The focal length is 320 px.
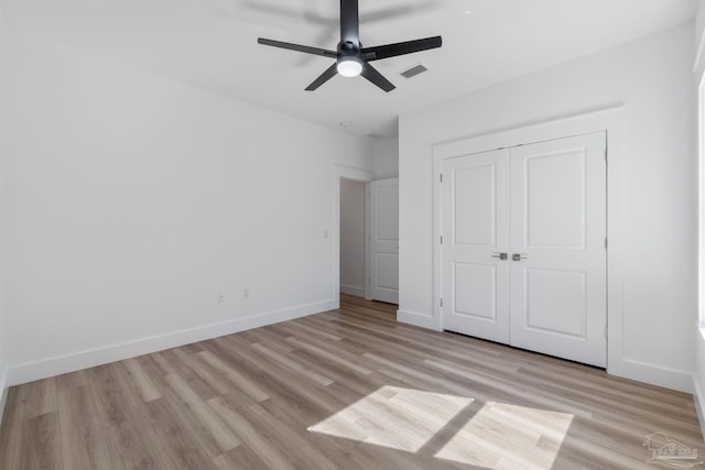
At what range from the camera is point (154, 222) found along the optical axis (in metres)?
3.34

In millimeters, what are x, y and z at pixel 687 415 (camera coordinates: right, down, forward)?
(2264, 1219, 2162)

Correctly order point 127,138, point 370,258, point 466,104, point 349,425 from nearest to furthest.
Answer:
point 349,425 → point 127,138 → point 466,104 → point 370,258

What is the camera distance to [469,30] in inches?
101

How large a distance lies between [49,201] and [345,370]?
9.66ft

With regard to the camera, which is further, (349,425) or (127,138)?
(127,138)

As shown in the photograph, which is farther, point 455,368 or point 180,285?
point 180,285

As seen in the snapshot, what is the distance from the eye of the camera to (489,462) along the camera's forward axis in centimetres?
172

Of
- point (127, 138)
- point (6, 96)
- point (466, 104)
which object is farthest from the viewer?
point (466, 104)

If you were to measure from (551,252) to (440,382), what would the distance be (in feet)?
5.53

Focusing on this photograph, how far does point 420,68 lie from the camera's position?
3.16m

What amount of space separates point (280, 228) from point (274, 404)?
2.54 meters

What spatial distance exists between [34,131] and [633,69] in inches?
199

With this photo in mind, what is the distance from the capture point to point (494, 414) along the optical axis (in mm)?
2176

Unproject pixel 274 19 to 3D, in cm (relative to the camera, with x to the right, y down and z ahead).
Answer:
(-59, -165, 245)

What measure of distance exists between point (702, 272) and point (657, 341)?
0.71 metres

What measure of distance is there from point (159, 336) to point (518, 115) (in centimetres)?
441

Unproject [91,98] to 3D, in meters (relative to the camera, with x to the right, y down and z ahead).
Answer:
(-2.40, -1.26, 2.96)

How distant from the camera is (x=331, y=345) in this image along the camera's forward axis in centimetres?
350

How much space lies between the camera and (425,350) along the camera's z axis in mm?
3340

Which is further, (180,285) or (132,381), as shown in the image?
(180,285)

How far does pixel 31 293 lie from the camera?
8.74ft

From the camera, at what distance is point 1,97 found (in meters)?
2.36
